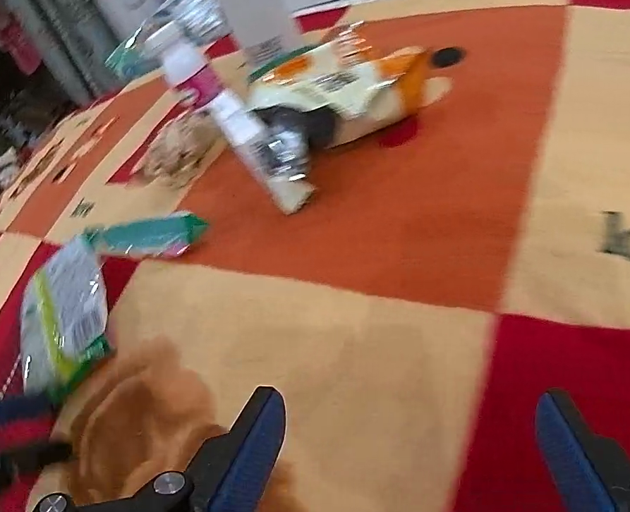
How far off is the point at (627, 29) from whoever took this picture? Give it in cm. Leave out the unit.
24.9
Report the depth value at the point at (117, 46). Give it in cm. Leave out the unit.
228.0
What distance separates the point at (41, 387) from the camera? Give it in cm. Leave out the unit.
24.5
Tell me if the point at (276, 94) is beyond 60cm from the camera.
no
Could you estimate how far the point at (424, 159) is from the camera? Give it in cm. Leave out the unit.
23.9
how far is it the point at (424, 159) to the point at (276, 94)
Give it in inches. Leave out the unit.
3.8
